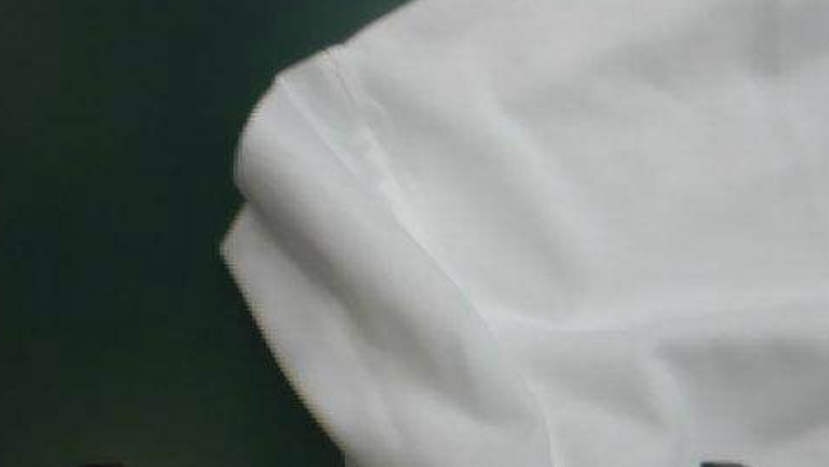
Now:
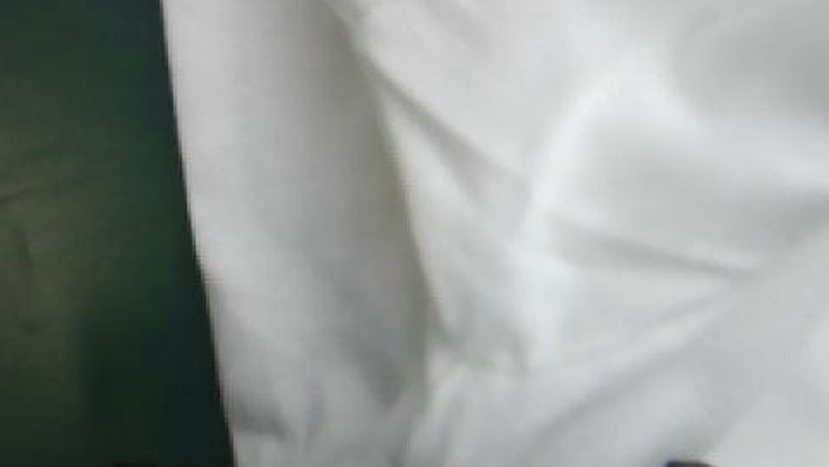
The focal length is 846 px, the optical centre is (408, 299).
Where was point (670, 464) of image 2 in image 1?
on the gripper
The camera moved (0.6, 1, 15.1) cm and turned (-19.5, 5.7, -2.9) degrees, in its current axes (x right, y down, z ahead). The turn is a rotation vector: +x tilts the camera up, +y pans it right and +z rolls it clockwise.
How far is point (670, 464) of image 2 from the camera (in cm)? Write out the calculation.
In image 1: it moves with the camera, so can't triangulate
Depth ≈ 11.7 cm
